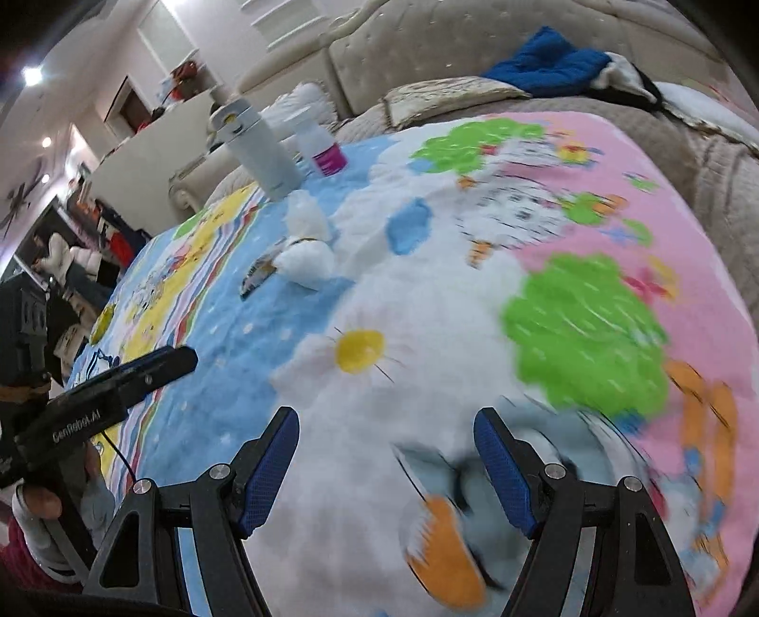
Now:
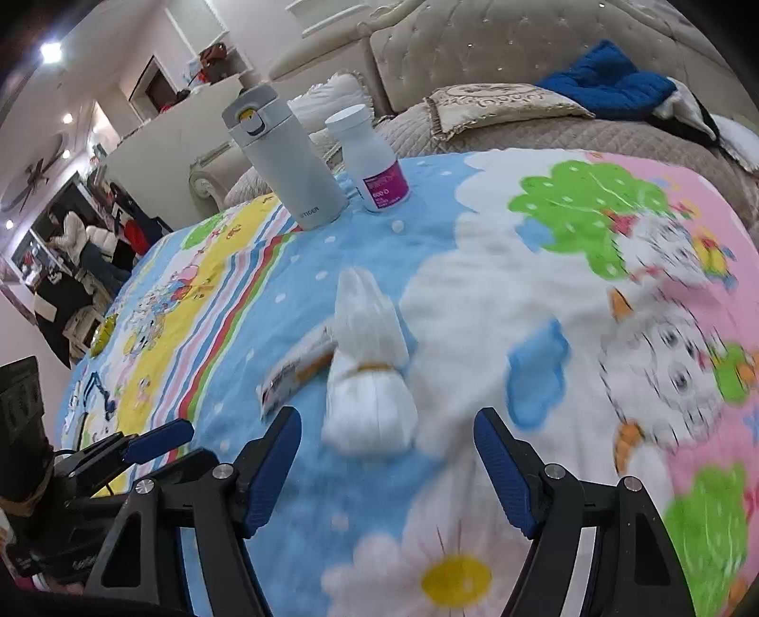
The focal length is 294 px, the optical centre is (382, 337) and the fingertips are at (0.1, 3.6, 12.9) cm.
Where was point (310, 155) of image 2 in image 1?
[277, 147]
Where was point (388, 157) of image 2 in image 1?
[330, 140]
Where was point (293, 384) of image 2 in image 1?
[262, 272]
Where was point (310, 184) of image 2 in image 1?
[277, 167]
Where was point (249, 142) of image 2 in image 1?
[232, 138]
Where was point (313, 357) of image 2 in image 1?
[275, 251]
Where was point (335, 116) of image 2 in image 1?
[292, 114]
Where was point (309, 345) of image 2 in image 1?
[273, 246]
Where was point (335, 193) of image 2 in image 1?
[296, 173]
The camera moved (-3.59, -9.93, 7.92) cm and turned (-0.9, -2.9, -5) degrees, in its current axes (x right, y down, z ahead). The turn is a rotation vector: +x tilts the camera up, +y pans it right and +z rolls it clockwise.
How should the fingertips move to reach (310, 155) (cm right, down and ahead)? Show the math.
In image 1: (277, 147)
Lens distortion: too large to triangulate
Estimated depth ~ 24.4 cm
Right of the camera ~ -7.1 cm
Down from the camera ~ -18.0 cm
From the fingertips = (right, down, depth) - fingertips = (-7.1, -18.0, 24.4) - (0.1, 3.6, 12.9) = (-7.2, -21.6, 11.5) cm
Would closing now pinch that exact spot? no
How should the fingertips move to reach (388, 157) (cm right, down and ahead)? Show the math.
In image 1: (330, 140)
Lens distortion: too large to triangulate
Estimated depth ~ 23.2 cm
Right of the camera ~ 0.6 cm
Down from the camera ~ -16.4 cm
From the fingertips = (right, down, depth) - fingertips = (0.6, -16.4, 23.2) - (0.1, 3.6, 12.9) = (0.5, -20.0, 10.3) cm
Would closing now pinch that exact spot? no
